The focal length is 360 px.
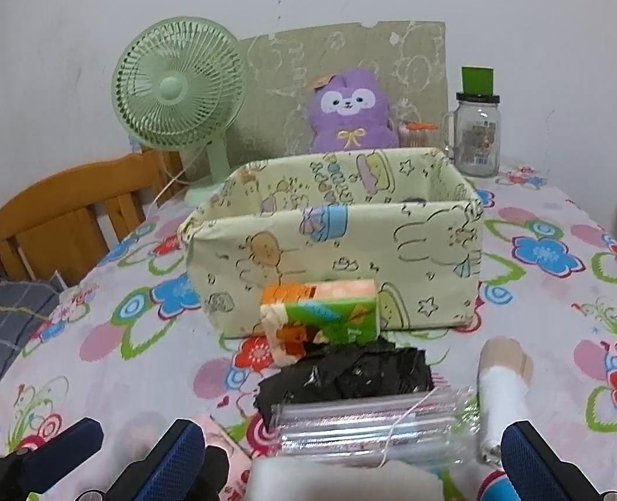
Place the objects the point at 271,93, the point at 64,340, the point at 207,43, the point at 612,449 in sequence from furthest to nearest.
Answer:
the point at 271,93 → the point at 207,43 → the point at 64,340 → the point at 612,449

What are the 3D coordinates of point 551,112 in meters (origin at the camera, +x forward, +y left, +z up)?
(0.578, -0.474, 0.313)

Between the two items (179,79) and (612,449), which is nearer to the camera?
(612,449)

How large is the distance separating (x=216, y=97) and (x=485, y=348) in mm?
471

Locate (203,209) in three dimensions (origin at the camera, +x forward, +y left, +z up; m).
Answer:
(0.264, 0.079, 0.033)

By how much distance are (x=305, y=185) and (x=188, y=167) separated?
50.1 centimetres

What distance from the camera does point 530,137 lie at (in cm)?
61.4

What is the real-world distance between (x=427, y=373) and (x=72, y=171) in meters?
0.927

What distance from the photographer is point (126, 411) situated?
222 millimetres

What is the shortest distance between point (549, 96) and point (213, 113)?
625 millimetres

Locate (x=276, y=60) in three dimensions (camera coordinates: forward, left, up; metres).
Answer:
(0.637, 0.072, 0.377)

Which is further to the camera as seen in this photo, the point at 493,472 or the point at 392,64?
the point at 392,64

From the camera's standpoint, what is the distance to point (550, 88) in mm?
556

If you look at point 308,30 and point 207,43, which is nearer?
point 207,43

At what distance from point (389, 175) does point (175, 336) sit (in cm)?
24.4

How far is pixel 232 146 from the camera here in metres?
0.732

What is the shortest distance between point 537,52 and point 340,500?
2.559 feet

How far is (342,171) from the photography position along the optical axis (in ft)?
1.128

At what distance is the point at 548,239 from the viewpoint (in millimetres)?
340

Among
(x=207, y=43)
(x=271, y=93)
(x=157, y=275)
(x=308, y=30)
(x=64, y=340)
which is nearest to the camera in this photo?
(x=64, y=340)

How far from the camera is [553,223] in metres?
0.370

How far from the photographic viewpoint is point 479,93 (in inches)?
19.01

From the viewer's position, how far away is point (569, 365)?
0.614 ft
